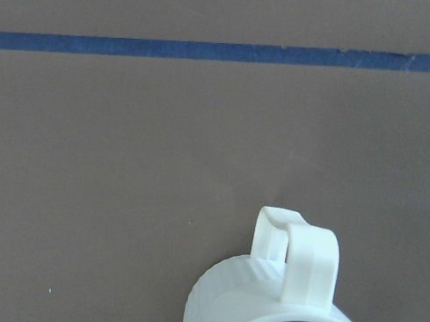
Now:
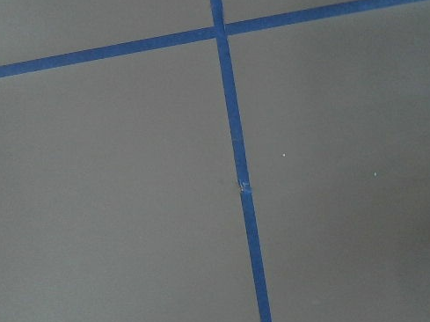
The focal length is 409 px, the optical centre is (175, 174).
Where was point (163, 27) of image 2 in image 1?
out of view
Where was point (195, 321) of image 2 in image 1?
out of view
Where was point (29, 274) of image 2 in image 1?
out of view
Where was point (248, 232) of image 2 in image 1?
out of view
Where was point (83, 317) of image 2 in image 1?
out of view
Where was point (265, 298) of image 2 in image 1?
out of view
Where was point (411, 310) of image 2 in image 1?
out of view
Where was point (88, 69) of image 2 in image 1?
out of view
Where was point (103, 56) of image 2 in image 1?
out of view
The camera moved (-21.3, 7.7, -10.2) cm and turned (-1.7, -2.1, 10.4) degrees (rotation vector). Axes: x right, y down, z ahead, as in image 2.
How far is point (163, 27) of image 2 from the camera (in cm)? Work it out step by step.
Same point in image 1: out of view, so can't triangulate
Depth by eye: about 35.0 cm
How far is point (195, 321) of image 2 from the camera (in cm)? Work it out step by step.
Same point in image 1: out of view, so can't triangulate
Depth by eye: about 36.8 cm
